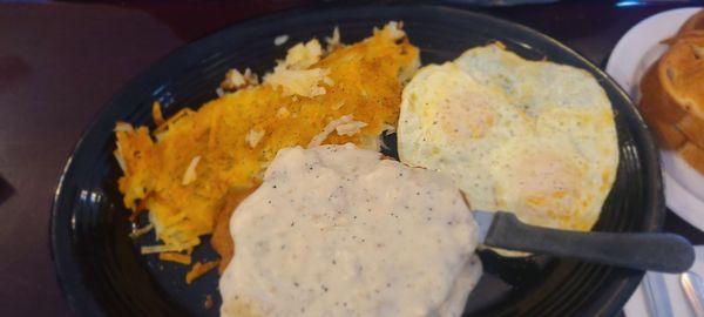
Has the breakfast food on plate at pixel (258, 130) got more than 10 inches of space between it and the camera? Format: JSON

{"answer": true}

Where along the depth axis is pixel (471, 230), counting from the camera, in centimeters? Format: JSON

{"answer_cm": 40.6}

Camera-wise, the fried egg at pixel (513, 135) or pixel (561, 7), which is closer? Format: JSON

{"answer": "fried egg at pixel (513, 135)"}

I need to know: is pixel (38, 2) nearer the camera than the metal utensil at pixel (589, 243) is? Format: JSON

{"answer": false}

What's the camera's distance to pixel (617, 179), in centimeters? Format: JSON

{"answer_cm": 46.5}

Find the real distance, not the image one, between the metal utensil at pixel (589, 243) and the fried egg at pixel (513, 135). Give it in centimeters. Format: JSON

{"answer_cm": 8.0}

